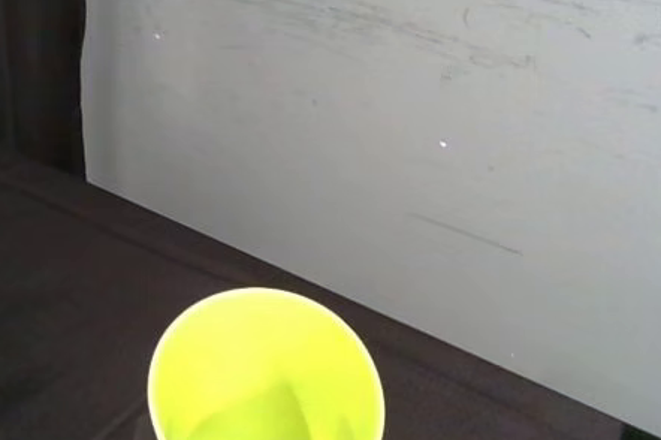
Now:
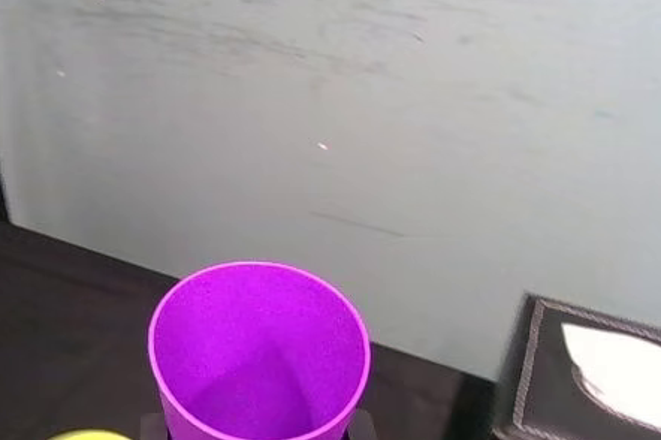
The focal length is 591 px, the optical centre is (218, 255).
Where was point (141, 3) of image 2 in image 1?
out of view
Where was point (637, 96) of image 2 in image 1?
out of view
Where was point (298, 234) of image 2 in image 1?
[396, 236]
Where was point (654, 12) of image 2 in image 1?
out of view
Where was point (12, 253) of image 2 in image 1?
[103, 220]
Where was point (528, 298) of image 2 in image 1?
out of view
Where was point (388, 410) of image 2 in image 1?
out of view
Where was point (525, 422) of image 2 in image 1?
out of view
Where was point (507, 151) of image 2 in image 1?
out of view
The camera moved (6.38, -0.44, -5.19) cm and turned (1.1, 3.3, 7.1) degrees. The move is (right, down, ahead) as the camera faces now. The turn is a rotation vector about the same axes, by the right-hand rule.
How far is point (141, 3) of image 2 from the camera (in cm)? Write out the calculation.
Same point in image 1: out of view, so can't triangulate
Depth by eye ≈ 72.3 cm
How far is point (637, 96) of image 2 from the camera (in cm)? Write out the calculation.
Same point in image 1: out of view, so can't triangulate
Depth by eye ≈ 51.1 cm
